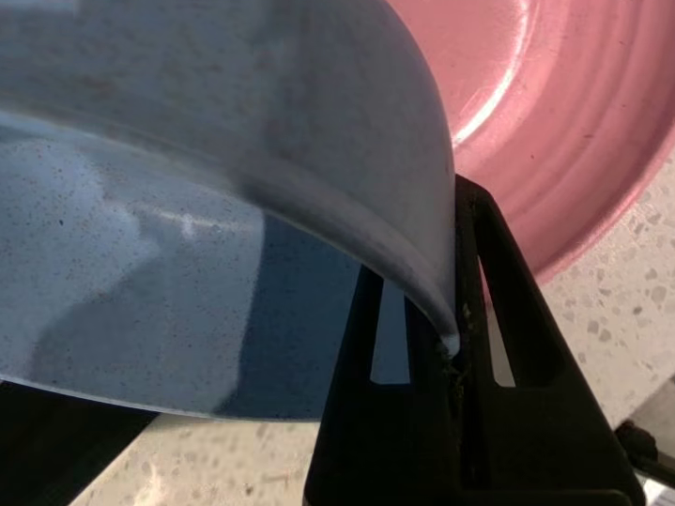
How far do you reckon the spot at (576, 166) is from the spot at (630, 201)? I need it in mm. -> Roughly 19 millimetres.
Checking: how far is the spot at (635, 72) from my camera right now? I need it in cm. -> Roughly 15.5 centimetres.
